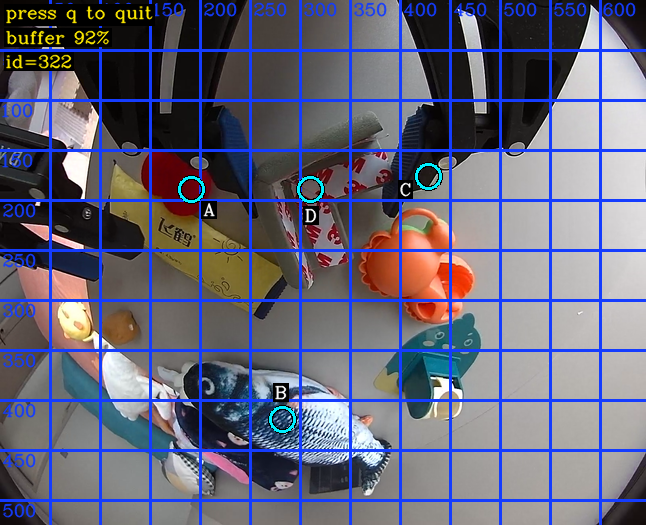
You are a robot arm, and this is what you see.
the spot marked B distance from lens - 153 millimeters
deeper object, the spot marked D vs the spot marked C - the spot marked D
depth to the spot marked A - 112 millimeters
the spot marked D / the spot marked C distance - 51 millimeters
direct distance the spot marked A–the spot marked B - 159 millimeters
